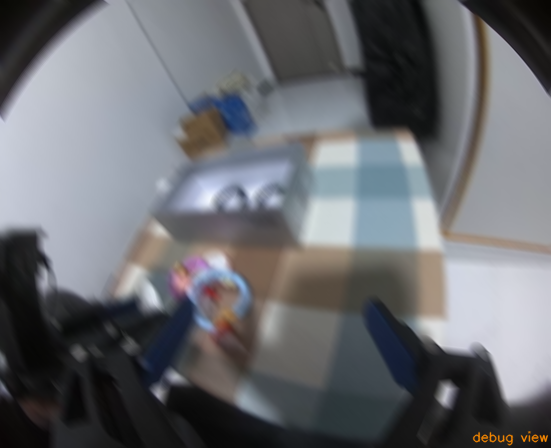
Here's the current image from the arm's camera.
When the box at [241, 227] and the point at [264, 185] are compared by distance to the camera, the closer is the box at [241, 227].
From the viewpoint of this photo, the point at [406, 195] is 200 millimeters away.
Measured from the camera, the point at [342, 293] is 168 millimeters away.
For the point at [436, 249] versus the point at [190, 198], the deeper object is the point at [190, 198].
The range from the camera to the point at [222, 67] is 1346 millimeters.
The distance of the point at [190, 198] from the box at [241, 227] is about 145 millimeters.
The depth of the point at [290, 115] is 1391 millimeters.
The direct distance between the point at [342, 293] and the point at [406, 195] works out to 130 millimeters.
